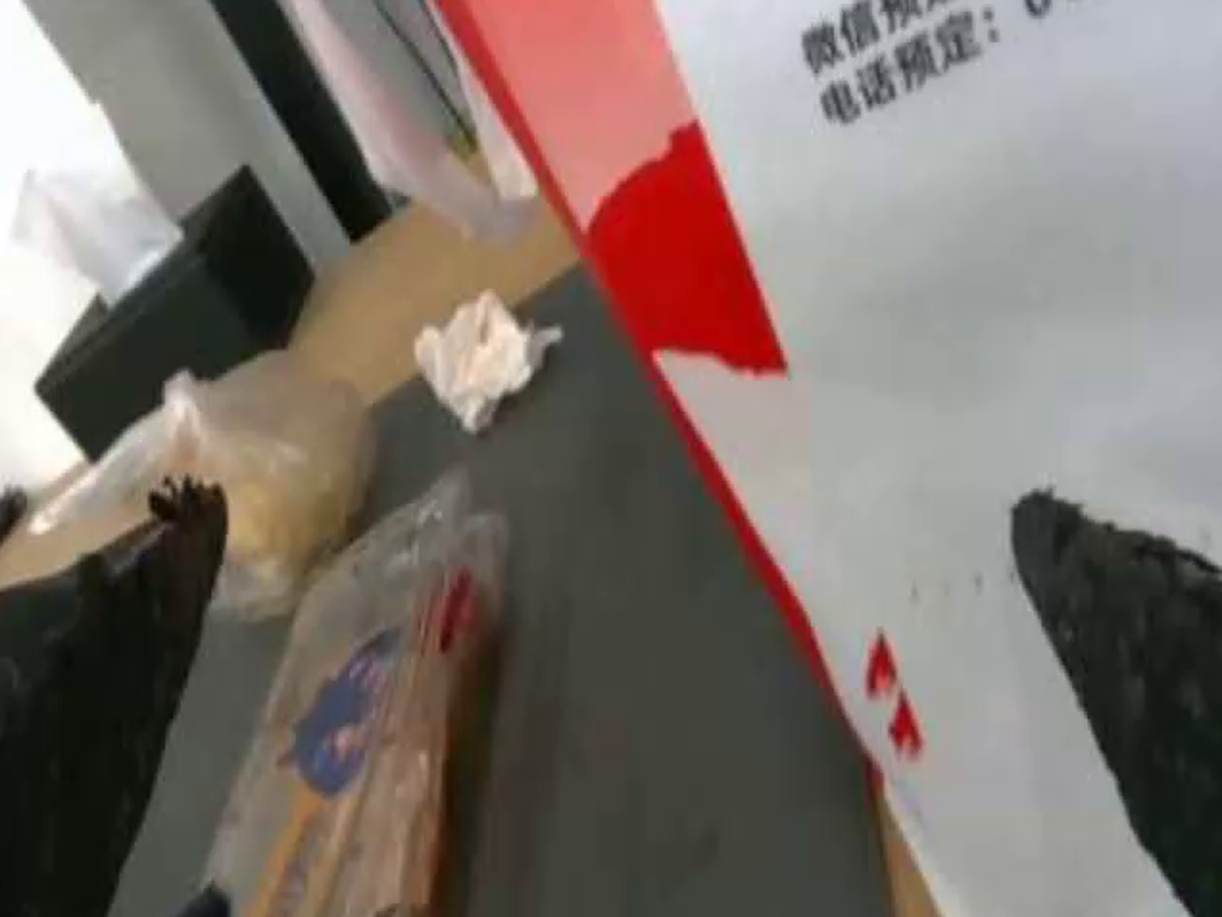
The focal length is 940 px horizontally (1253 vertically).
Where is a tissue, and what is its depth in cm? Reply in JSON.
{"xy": [481, 356], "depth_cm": 48.8}
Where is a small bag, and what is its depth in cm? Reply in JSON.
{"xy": [268, 471], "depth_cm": 45.4}
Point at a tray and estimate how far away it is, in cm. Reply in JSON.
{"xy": [688, 827], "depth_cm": 27.4}
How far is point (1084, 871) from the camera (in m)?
0.17
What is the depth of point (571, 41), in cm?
13.7
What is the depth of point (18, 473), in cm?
98.4
